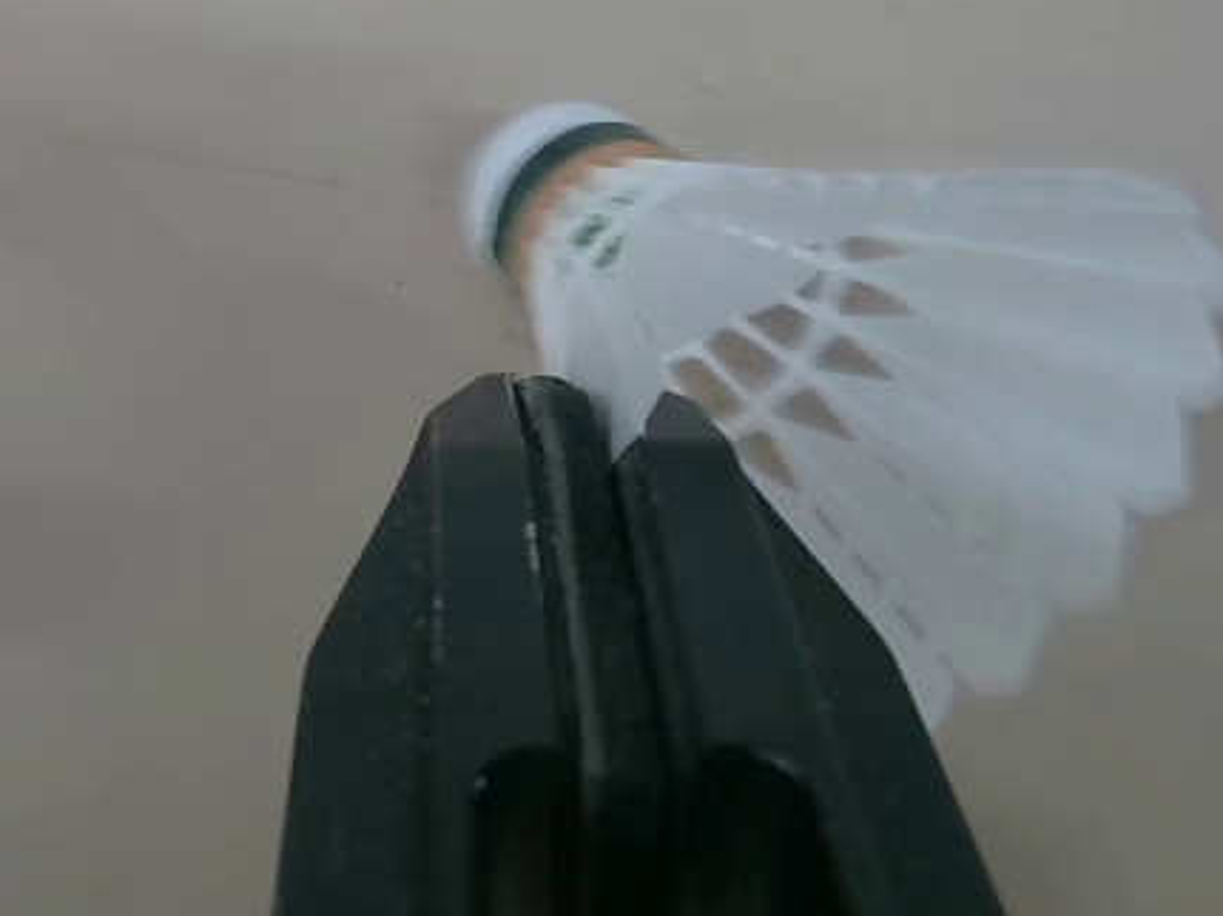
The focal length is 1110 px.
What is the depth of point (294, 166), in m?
0.174
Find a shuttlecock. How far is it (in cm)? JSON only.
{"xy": [829, 331], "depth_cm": 12.5}
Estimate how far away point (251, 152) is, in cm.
17.7
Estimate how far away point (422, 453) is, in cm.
7.6
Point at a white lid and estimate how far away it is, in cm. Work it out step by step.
Pixel: (513, 146)
Endpoints: (463, 229), (586, 102)
Size in pixels = √((586 − 463)² + (229 − 102)²) = 177 px
Physical size ≈ 2.4 cm
Distance = focal length × physical size / size in pixels = 1110 × 2.4 / 177 = 15.1 cm
